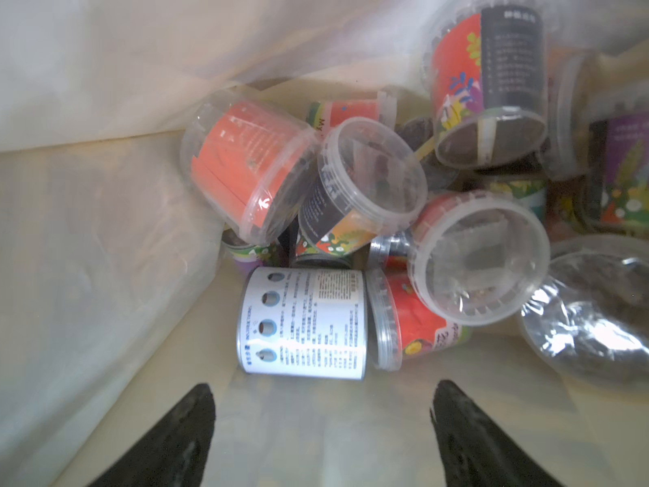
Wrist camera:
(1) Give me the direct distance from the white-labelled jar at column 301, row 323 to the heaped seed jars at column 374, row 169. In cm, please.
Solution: 9.9
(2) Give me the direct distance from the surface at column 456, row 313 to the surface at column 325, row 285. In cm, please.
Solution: 8.1
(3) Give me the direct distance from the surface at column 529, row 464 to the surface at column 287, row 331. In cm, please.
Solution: 13.2
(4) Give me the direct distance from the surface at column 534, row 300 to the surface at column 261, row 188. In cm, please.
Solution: 16.1
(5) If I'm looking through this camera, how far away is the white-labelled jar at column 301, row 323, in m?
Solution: 0.174
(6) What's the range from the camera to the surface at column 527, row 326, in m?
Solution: 0.153
